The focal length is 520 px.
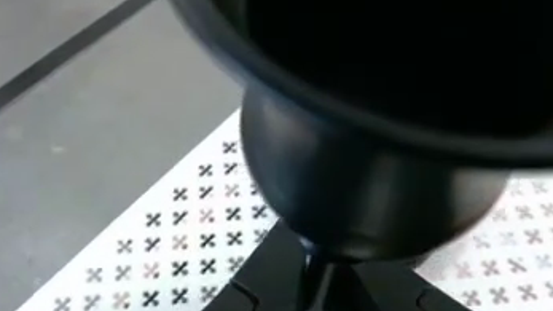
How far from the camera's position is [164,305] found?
0.646ft

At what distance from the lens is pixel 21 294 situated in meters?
1.19

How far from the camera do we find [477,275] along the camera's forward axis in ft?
0.68

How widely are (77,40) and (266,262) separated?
1.73 metres

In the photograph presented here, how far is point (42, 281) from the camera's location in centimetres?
120.2

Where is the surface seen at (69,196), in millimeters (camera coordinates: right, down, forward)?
(-538, 108, 1329)

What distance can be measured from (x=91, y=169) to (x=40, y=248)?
24.0 cm

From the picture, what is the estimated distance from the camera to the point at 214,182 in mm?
228

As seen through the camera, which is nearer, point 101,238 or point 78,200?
point 101,238

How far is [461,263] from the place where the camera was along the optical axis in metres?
0.21

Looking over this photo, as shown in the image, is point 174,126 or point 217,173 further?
point 174,126

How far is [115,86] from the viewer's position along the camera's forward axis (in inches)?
60.55

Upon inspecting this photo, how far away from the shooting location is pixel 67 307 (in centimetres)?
19.7

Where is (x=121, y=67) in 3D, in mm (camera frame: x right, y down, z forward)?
(-477, -270, 1579)

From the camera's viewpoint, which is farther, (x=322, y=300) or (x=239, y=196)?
(x=239, y=196)

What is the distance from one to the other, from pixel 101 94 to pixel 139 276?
141.3 cm

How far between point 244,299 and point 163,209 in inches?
6.17
